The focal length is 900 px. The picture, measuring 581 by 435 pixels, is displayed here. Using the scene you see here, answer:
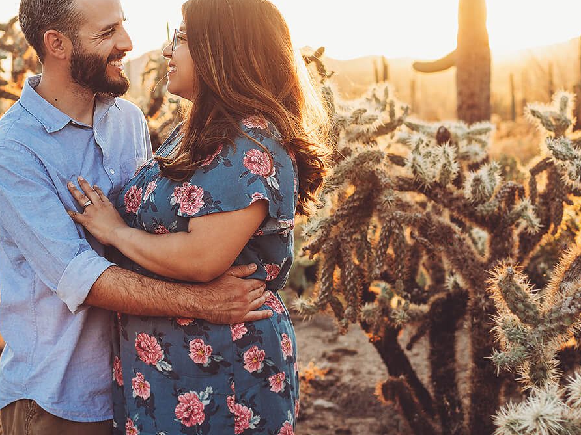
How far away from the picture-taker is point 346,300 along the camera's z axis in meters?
3.75

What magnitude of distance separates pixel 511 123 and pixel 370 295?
25.3 metres

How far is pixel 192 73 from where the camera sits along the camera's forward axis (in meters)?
2.45

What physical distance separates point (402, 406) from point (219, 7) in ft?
7.77

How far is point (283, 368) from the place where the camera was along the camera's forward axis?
2482 mm

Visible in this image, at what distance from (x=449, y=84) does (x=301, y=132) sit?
78161 millimetres

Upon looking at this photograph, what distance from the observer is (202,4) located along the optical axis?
94.6 inches

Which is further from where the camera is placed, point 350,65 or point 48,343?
point 350,65

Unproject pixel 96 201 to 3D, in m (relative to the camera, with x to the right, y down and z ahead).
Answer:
(-0.53, -0.04, 2.46)

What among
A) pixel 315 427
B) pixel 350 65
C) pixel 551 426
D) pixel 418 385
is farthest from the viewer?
pixel 350 65

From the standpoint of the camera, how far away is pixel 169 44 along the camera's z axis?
3238mm

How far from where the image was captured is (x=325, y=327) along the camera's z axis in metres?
8.29

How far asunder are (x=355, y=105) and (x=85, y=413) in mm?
2180

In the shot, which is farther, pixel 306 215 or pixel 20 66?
pixel 20 66

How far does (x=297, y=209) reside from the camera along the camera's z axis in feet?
9.95

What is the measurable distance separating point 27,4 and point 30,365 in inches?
40.7

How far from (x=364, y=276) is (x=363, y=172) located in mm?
455

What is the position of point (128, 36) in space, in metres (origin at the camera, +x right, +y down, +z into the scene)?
(-0.48, -0.53, 2.66)

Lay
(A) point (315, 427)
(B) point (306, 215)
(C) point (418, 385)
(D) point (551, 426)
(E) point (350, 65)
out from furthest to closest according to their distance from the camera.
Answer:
(E) point (350, 65), (A) point (315, 427), (C) point (418, 385), (B) point (306, 215), (D) point (551, 426)

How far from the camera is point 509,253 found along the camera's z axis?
3708mm

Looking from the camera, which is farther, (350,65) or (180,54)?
(350,65)

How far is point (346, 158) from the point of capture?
365cm

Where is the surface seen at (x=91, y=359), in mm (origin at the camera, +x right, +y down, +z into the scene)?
(-558, 400, 2527)
